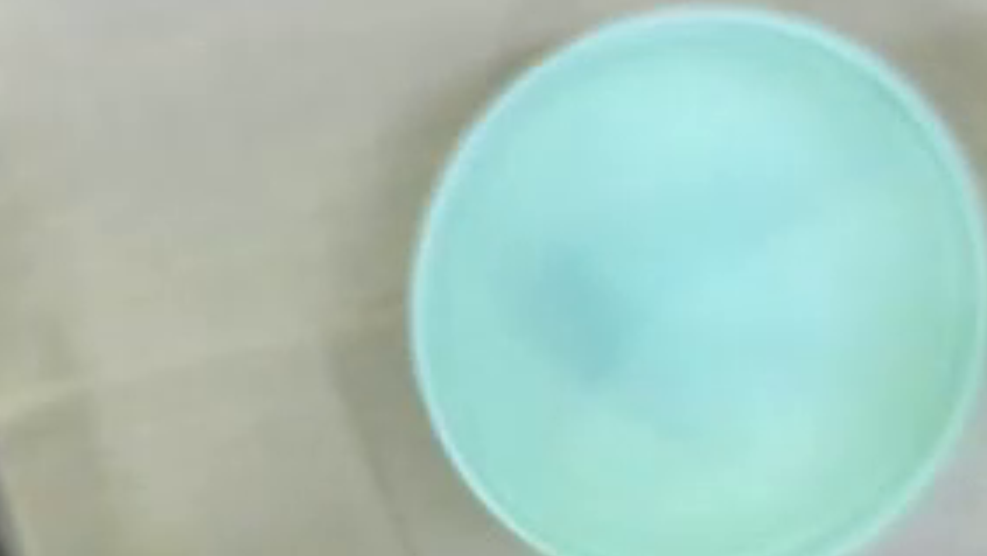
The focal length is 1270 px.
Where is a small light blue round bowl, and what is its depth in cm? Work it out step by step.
Pixel: (708, 298)
Opposite edges: (492, 513), (913, 92)
Span in pixels = √((913 - 492)² + (513 - 92)²) = 595 px
True span ≈ 13.9 cm
Distance from the camera = focal length · true span / span in pixels = 1270 · 13.9 / 595 = 29.7 cm
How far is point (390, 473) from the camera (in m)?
0.308
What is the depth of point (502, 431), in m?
0.293
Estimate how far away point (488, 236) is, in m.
0.290
